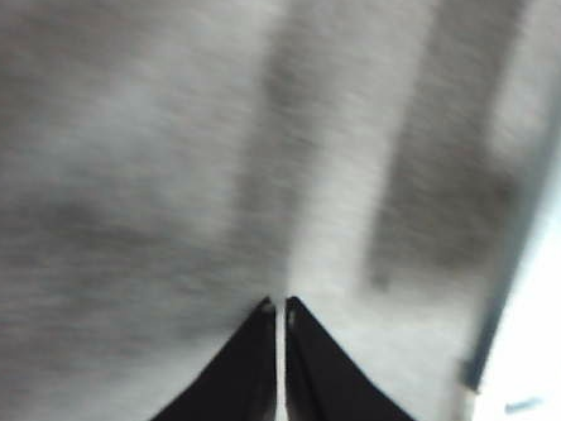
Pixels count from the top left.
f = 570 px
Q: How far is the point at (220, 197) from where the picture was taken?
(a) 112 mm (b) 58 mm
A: a
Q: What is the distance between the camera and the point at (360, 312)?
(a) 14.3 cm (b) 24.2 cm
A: a
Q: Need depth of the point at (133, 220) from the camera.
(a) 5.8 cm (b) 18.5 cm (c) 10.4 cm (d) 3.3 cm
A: c
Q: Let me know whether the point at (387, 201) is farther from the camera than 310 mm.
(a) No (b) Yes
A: a
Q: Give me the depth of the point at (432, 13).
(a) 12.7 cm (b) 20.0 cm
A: a
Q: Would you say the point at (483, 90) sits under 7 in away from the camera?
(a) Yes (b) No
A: a
